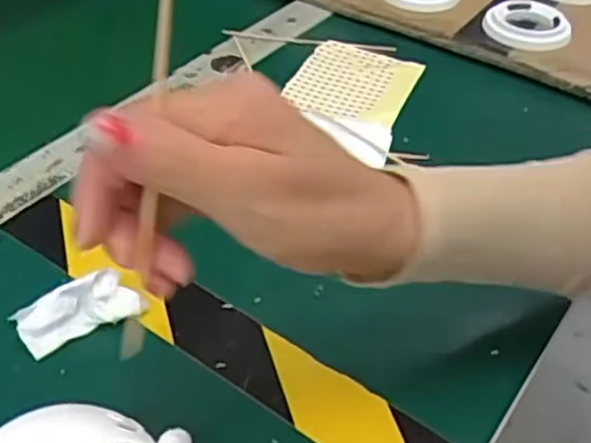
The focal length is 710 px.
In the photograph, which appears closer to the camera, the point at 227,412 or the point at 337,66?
the point at 227,412

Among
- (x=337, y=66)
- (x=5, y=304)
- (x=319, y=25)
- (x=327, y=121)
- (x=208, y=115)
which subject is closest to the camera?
(x=208, y=115)

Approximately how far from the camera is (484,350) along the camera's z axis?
0.37m

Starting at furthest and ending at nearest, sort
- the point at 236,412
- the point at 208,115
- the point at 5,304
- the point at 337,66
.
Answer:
the point at 337,66, the point at 5,304, the point at 236,412, the point at 208,115

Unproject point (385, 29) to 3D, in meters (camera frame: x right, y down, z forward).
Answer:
(0.081, -0.172, 0.630)

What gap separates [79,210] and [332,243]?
3.13 inches

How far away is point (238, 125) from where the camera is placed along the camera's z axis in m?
0.22

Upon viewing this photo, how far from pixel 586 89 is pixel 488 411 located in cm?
32.4

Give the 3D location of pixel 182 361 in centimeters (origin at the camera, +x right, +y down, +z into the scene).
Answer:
(-5.7, 7.1, 35.7)

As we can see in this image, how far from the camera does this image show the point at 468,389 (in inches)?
13.91

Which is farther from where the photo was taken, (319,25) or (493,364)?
(319,25)

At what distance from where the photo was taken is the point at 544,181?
303 millimetres

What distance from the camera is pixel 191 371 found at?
13.92 inches

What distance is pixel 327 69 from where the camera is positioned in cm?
57.1

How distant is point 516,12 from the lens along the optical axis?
61.7cm

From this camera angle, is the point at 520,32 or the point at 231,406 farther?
the point at 520,32

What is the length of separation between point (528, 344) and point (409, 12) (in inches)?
14.63

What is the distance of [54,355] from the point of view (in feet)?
1.17

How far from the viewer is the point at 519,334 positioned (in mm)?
380

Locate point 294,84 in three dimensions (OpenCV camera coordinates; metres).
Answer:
(-0.001, -0.109, 0.557)

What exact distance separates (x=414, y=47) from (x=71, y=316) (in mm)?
381

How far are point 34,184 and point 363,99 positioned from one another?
0.25m

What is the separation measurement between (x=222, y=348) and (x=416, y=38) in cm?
36.7
